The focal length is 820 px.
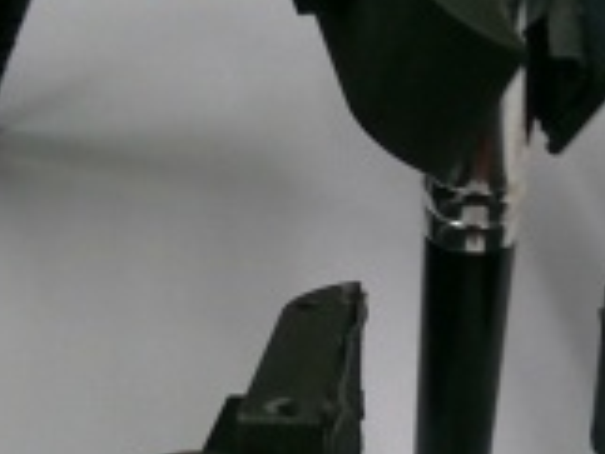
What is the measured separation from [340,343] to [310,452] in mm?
18

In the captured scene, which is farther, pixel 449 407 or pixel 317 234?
pixel 317 234

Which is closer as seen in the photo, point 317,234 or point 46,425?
point 46,425

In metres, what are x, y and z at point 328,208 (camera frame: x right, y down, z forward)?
(0.009, -0.006, 0.268)

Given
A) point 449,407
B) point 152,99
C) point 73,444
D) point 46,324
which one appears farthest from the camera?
point 152,99

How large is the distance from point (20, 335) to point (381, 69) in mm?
204

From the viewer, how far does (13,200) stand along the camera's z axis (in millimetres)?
305

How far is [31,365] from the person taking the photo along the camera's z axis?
24.4 centimetres

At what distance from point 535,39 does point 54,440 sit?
7.09 inches

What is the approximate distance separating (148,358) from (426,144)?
17.3cm

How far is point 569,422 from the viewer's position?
192 millimetres

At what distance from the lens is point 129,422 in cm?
22.1

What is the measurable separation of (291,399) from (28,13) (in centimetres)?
37.6

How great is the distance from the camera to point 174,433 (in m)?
0.215

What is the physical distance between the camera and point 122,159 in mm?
311

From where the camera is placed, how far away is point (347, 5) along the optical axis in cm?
8.2

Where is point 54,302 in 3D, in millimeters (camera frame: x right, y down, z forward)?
(-76, 24, 262)

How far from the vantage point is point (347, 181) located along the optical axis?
277mm

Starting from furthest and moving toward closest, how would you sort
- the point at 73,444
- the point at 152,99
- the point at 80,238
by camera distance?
the point at 152,99
the point at 80,238
the point at 73,444

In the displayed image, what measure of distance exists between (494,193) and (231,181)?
0.675 feet

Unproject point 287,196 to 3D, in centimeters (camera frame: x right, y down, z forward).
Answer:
(-0.4, -1.0, 27.6)

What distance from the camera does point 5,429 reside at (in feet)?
0.749

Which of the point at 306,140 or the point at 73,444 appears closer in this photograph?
the point at 73,444
